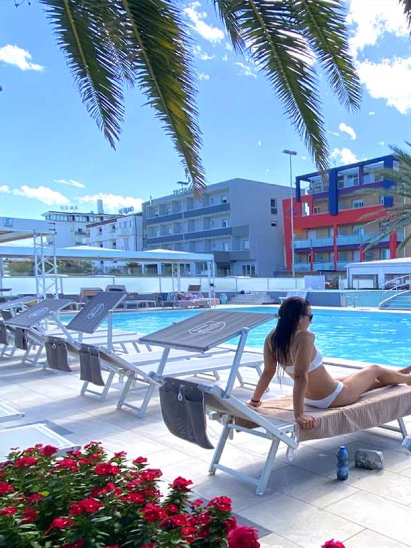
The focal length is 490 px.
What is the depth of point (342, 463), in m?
3.516
